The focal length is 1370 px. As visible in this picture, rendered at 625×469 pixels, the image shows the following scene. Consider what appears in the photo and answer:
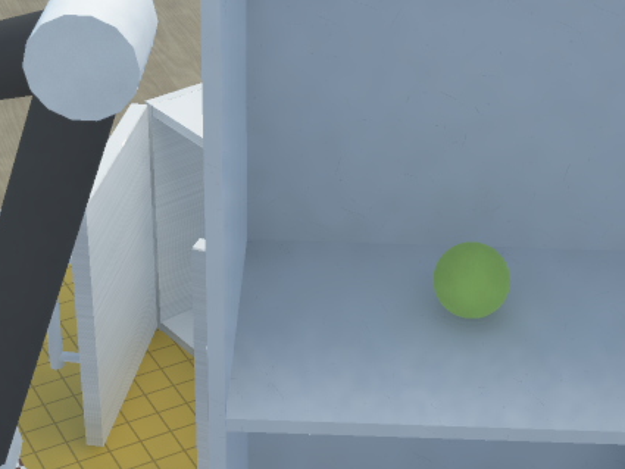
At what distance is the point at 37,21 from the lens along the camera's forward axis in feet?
2.308

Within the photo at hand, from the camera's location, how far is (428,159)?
0.804 meters

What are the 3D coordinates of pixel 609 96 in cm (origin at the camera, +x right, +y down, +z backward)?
(16.9, -7.9, -78.0)

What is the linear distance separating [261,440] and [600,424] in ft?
0.957

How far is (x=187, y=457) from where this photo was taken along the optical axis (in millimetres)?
1090

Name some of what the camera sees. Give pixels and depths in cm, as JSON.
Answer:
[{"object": "ball", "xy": [471, 280], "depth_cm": 74.4}]

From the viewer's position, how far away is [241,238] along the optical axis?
78.4 cm

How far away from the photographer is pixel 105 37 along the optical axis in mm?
660

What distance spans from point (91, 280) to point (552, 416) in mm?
427

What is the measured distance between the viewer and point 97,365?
105.3cm

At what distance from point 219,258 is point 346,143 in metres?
0.183

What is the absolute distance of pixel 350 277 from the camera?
2.636ft

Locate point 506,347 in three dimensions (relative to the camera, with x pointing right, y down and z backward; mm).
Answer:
(106, 62, -748)

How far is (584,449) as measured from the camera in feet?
3.012
